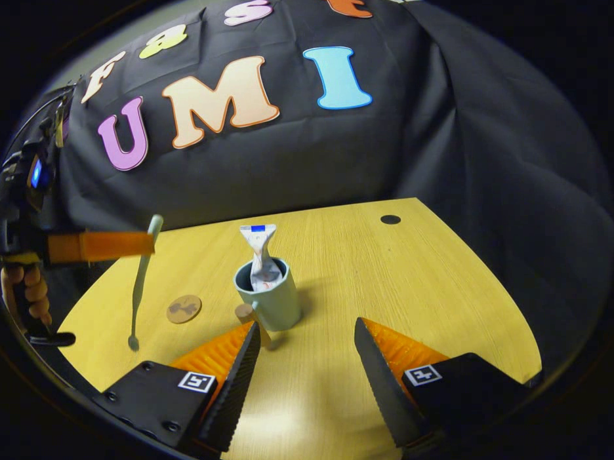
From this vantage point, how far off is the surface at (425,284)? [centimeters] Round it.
That's 30 centimeters.
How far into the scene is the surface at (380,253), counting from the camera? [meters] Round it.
I'd say 0.40 meters.
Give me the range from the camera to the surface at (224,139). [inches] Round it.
About 22 inches.
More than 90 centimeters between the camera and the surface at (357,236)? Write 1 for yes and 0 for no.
0
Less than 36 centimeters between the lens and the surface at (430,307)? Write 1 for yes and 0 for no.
1
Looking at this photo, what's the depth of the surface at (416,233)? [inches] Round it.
Maybe 17 inches.
